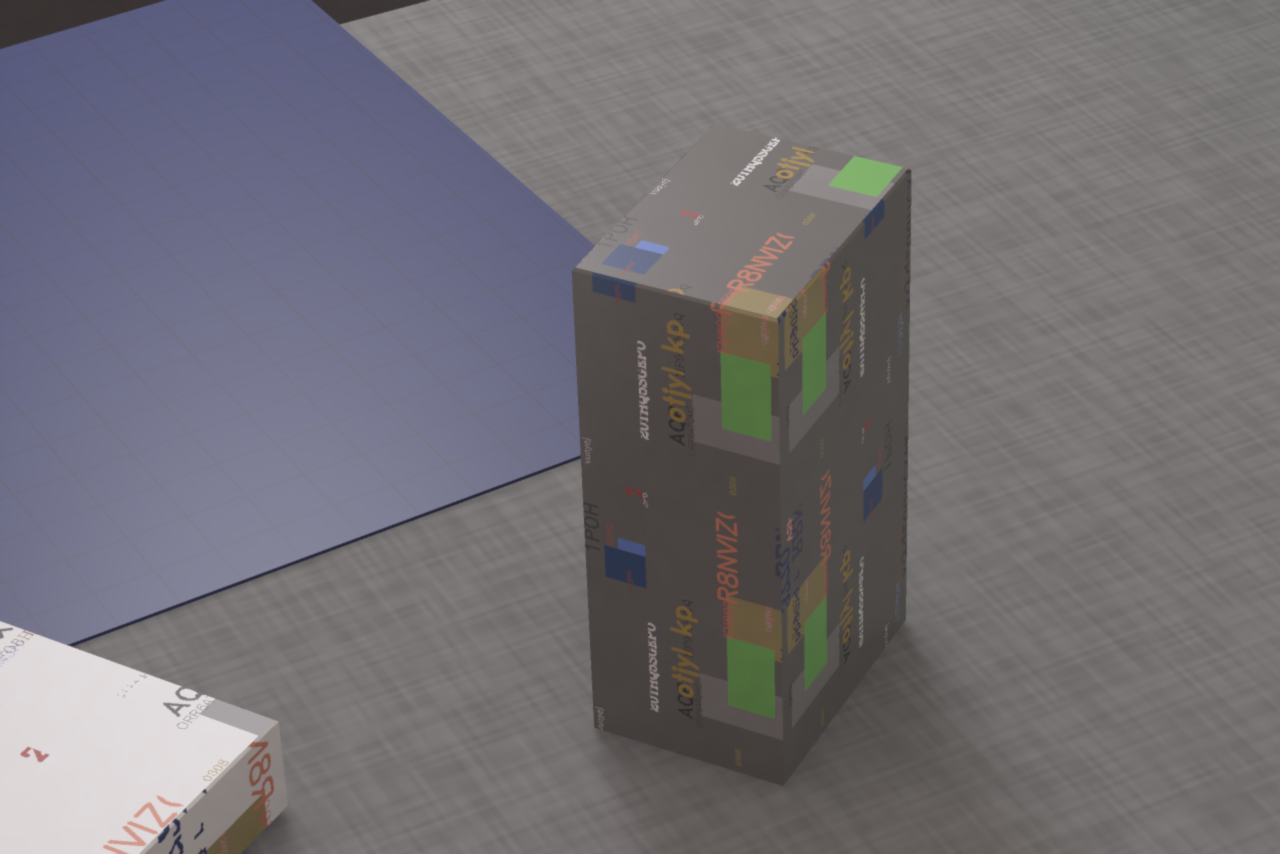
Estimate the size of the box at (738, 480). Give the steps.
Actual span ≈ 18.6 cm
Edges: (735, 770), (743, 130)
Span in the image = √((743 − 735)² + (770 − 130)²) = 640 px
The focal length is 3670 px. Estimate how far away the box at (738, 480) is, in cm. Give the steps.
Distance = focal length × actual span / span in the image = 3670 × 18.6 / 640 = 106.7 cm
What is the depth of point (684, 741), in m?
1.075
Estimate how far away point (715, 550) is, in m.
1.029
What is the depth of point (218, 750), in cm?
103.4
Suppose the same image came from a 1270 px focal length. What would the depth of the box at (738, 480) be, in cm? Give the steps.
Distance = focal length × actual span / span in the image = 1270 × 18.6 / 640 = 36.9 cm
